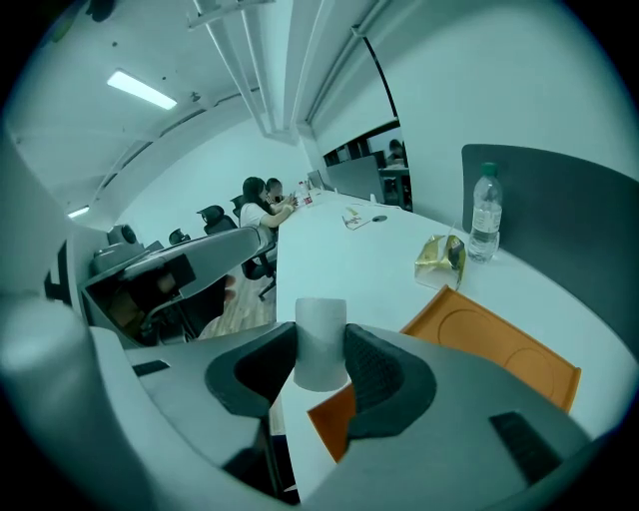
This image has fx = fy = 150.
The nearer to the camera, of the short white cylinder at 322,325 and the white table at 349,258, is the short white cylinder.
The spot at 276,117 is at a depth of 1.88 m.
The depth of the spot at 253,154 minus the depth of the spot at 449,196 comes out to 2.10 m.
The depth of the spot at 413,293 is 0.28 m.
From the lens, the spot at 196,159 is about 2.43 m away.
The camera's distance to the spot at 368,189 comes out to 0.76 m.
